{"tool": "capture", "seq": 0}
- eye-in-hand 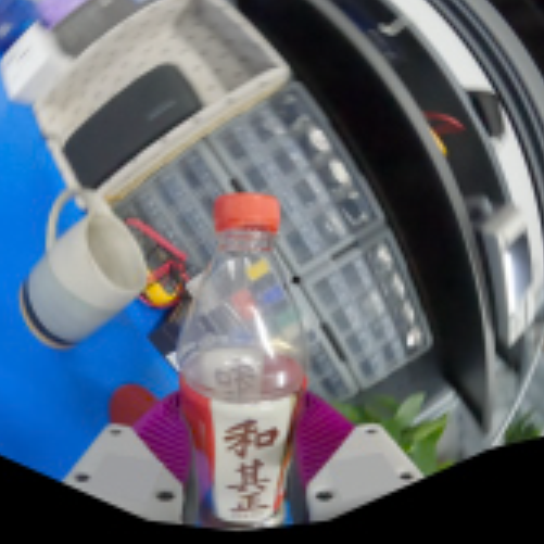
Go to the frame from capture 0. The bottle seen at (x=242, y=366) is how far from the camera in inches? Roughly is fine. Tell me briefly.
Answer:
That's 4 in.
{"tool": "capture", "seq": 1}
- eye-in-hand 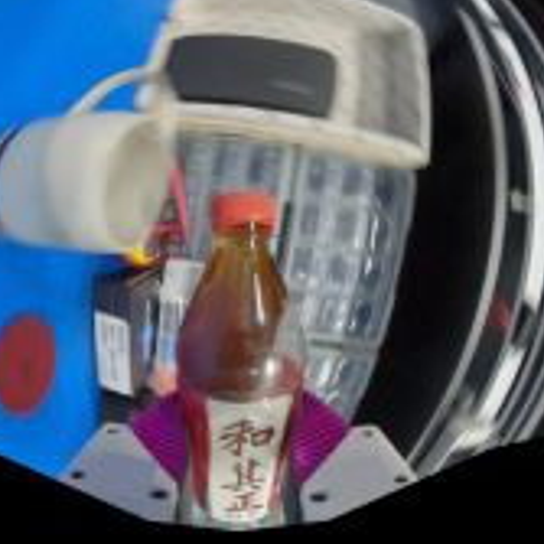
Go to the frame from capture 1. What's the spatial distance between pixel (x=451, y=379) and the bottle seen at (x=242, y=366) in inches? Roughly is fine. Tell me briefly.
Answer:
About 13 in, straight-line.
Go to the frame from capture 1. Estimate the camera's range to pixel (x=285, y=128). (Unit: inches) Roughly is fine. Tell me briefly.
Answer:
It's about 11 in away.
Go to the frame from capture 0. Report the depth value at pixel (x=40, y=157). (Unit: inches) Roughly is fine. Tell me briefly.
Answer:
That's 11 in.
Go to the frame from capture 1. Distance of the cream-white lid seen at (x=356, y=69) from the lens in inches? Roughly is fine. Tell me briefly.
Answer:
13 in.
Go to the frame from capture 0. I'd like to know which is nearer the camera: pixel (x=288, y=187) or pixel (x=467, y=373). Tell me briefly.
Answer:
That's pixel (x=288, y=187).
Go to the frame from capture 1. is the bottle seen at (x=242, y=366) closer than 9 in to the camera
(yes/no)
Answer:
yes
